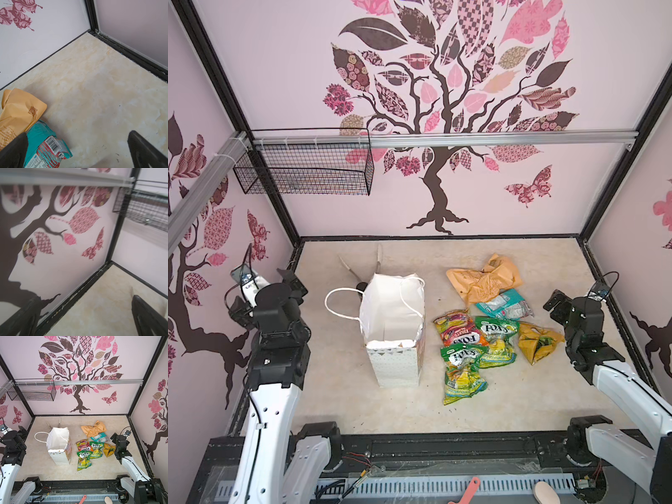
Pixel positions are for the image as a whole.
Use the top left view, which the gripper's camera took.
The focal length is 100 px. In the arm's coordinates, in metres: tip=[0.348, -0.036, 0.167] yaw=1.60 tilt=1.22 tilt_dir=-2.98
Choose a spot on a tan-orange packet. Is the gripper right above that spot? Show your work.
Tan-orange packet: pixel (10, 118)
Where the gripper would land: (105, 157)
Error right in the picture ≈ -0.213 m
Error up in the picture ≈ 0.081 m
Picture right, in the arm's axes = (cos(yaw), sin(yaw)) = (cos(1.60), sin(1.60)) = (-0.029, 1.000)
Picture up, in the arm's axes = (-sin(yaw), cos(yaw)) = (-1.000, -0.029)
Move = error right · picture right + error up · picture up = -0.213 · (-0.029, 1.000) + 0.081 · (-1.000, -0.029) = (-0.075, -0.215) m
New position = tip + move = (0.348, -0.036) + (-0.075, -0.215) = (0.273, -0.251) m
Distance to move = √((-0.075)² + (-0.215)²) = 0.228 m
Lined up (within 0.02 m)? 0.228 ≥ 0.02, so no
